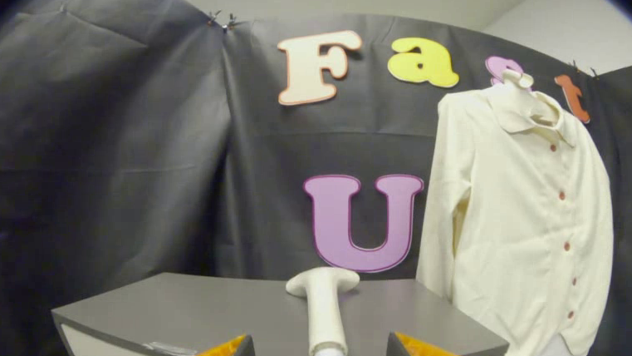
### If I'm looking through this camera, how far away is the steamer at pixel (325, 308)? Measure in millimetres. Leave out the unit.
232

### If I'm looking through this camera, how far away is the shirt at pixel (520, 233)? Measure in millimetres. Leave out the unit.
320

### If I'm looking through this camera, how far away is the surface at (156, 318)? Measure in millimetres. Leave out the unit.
238

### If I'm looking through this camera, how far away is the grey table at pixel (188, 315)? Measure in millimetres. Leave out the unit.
263

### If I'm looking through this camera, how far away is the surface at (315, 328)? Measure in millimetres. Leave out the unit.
194

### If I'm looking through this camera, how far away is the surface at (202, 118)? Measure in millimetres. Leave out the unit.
665

